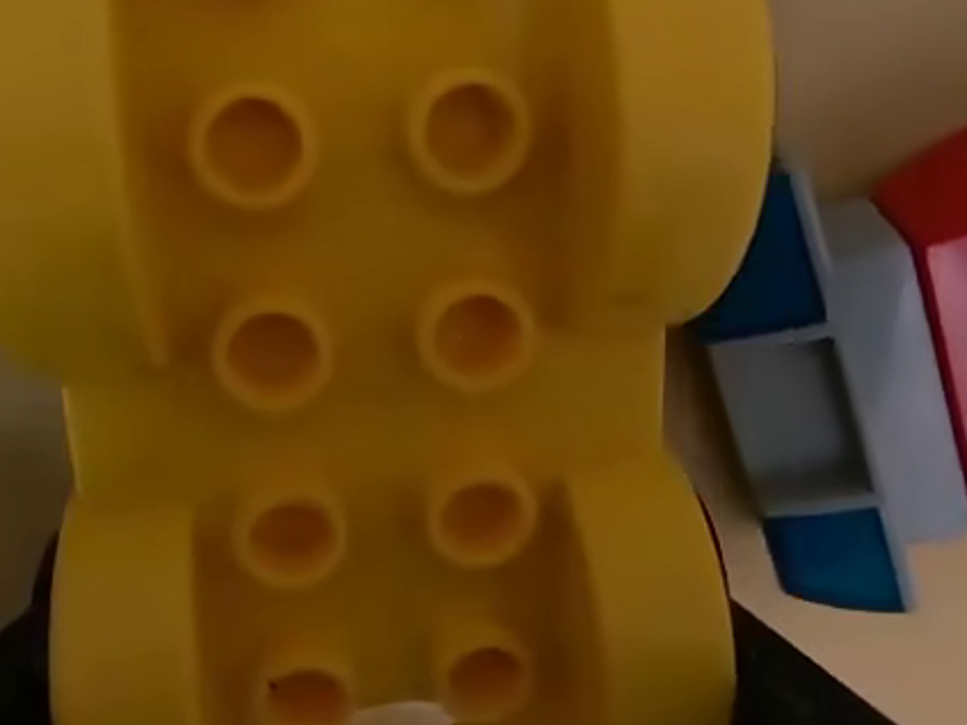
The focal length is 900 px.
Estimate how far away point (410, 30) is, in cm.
6.4
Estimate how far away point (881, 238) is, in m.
0.081
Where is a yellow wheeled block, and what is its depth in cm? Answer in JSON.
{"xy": [350, 115], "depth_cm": 6.5}
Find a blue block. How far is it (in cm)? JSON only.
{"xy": [835, 559], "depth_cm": 9.5}
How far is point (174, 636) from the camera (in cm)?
6.5
